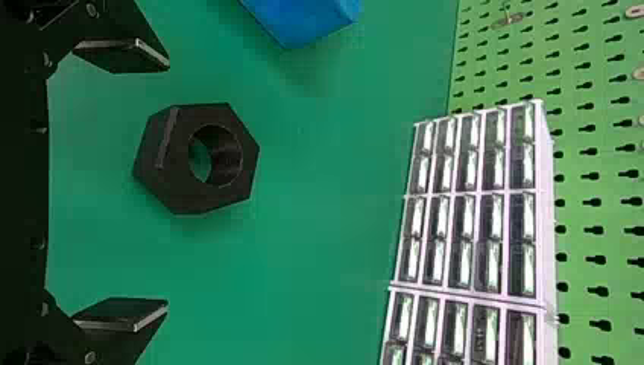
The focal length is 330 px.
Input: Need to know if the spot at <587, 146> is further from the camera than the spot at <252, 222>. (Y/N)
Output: Y
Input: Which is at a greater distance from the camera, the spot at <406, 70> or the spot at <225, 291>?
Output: spot at <406, 70>
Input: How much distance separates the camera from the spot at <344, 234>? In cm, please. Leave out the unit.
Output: 47.9
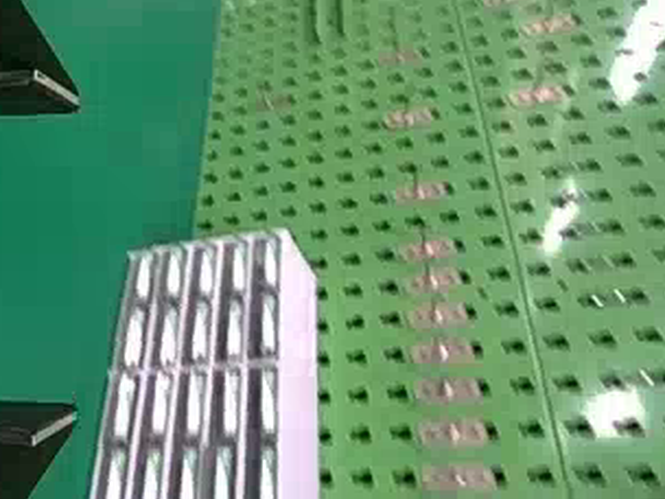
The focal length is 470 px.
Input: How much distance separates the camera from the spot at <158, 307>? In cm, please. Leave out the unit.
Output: 56.2
